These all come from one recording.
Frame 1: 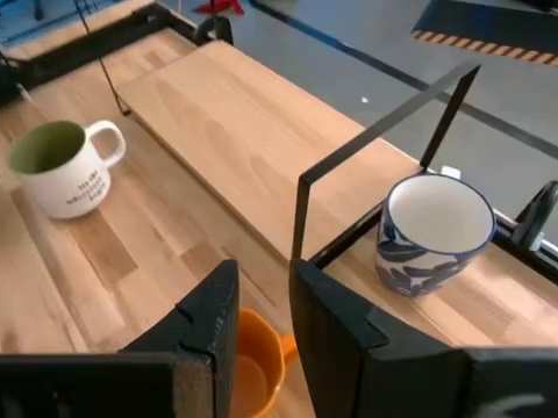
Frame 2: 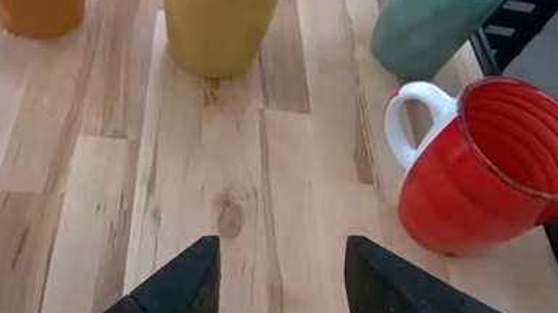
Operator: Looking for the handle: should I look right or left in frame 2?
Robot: right
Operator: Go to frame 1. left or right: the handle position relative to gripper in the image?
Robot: left
